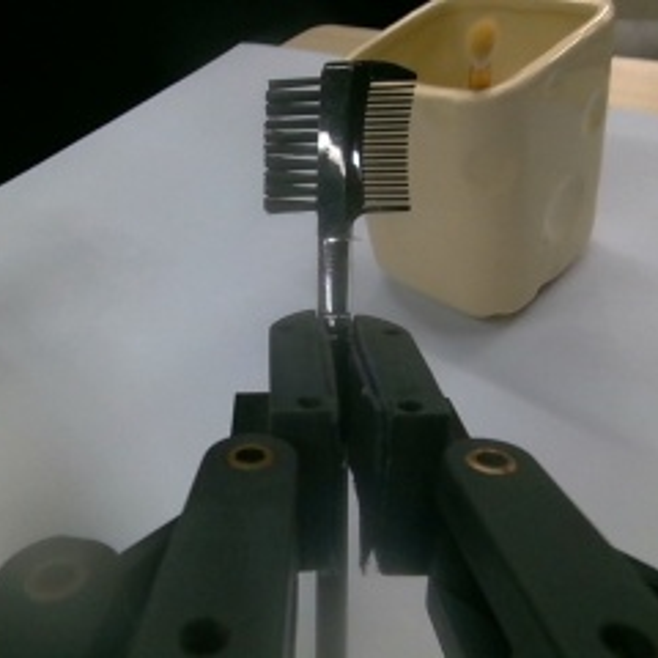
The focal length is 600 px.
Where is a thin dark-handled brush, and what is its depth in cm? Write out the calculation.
Position in the image: (335, 113)
Opposite edges: (264, 191), (406, 196)
Apparent size = √((406 - 264)² + (196 - 191)²) = 142 px
Real size ≈ 2.1 cm
Distance from the camera = focal length · real size / apparent size = 600 · 2.1 / 142 = 8.9 cm
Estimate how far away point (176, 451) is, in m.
0.265
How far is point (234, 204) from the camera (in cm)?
39.8
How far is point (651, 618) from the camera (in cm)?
4.6
